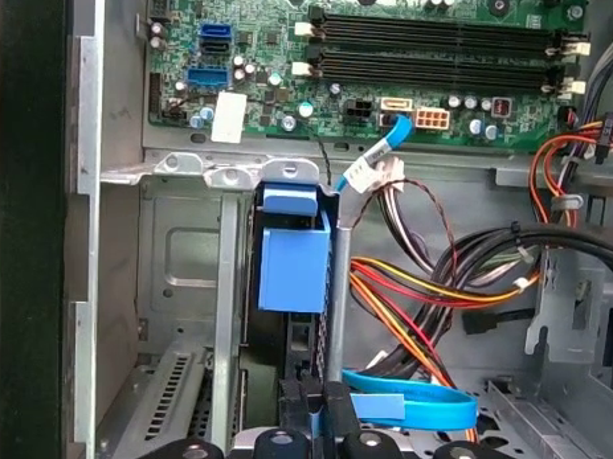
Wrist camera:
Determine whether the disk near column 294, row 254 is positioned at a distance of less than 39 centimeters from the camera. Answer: Yep.
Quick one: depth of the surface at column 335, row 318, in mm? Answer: 178 millimeters.
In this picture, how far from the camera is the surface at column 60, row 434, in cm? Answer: 15.1 centimeters.
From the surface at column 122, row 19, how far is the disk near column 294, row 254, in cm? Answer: 15.2 centimeters.
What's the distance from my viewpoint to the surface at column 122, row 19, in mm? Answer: 236 millimeters.
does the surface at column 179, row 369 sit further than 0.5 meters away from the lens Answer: Nope.
